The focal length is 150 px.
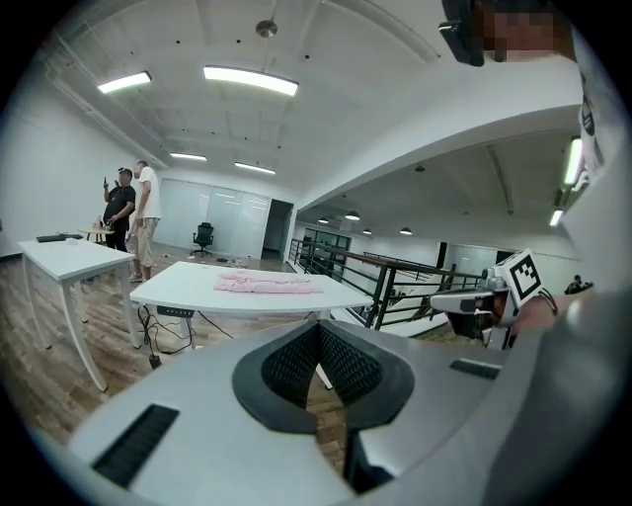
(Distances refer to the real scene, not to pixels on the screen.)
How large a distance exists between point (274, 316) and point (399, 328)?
177.8 centimetres

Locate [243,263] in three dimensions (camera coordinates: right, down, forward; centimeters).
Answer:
(-214.3, 42.3, 408.7)

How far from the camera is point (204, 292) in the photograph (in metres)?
0.553

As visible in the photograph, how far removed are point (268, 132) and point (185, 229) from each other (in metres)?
4.378

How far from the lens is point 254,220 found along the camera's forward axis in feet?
17.645

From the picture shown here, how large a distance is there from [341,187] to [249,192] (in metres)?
3.971

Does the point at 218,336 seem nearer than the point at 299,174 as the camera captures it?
Yes

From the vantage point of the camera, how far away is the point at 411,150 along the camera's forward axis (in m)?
1.267

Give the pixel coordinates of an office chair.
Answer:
(202, 235)

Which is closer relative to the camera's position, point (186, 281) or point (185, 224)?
point (186, 281)

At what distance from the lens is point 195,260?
10.945ft

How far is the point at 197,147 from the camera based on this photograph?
3946mm

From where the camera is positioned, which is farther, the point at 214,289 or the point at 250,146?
the point at 250,146

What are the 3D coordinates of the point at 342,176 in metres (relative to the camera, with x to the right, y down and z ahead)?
(0.496, -1.425, 2.740)

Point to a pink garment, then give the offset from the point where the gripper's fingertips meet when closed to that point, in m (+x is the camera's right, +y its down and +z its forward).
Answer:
(270,285), offset (-0.252, 0.136, 0.637)

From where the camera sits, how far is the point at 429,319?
220.4 centimetres

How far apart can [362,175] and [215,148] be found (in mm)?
5363

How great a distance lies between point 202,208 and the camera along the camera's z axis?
180.97 inches

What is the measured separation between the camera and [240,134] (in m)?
3.543

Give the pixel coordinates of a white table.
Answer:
(182,288)
